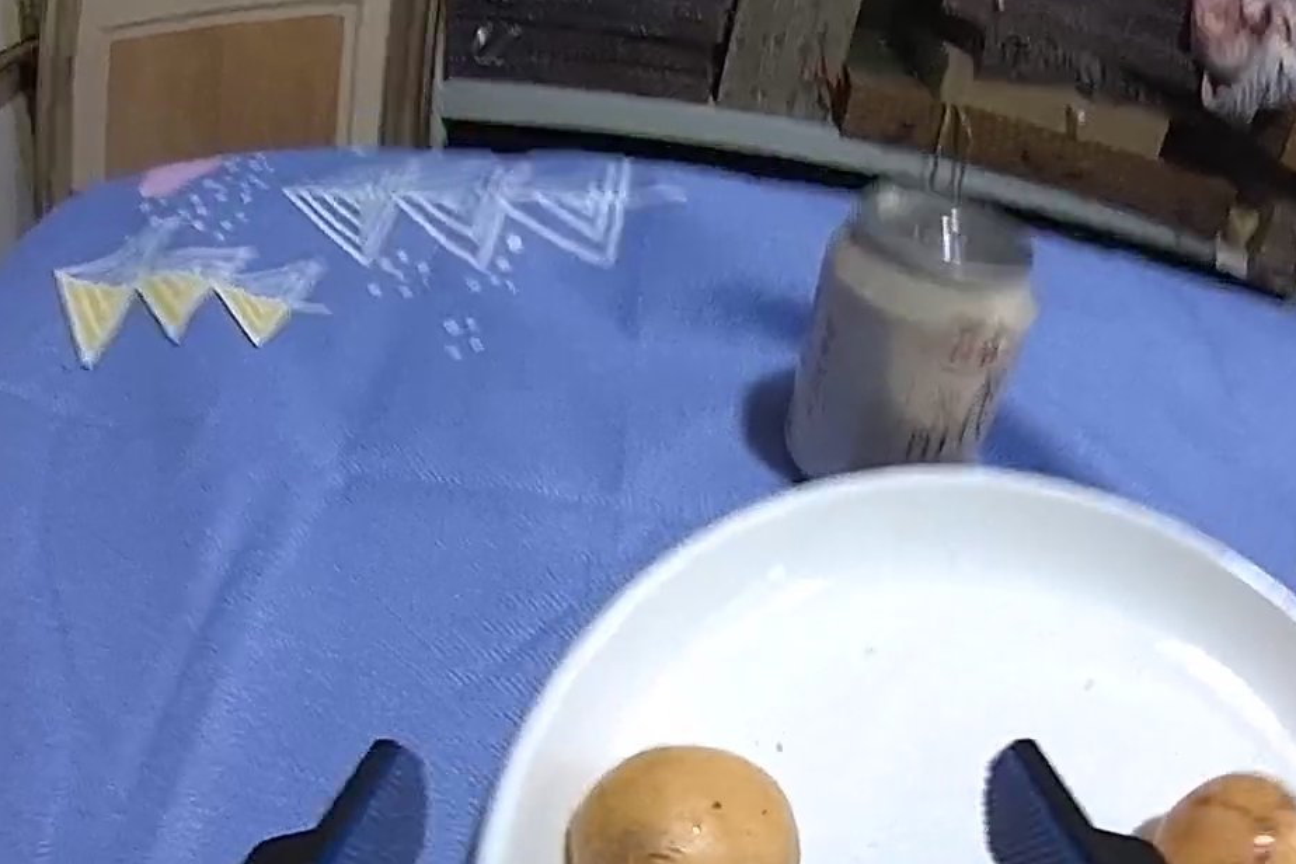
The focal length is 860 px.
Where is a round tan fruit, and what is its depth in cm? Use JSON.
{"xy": [683, 846], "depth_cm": 14.7}
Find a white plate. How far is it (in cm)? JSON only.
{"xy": [999, 591], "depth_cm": 23.2}
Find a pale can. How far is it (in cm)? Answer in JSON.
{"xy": [912, 337], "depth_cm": 22.4}
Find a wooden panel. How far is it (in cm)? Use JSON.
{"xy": [230, 42], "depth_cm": 88.0}
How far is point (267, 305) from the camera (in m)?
0.301
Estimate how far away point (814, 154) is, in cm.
111.6
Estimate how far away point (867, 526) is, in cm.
22.4
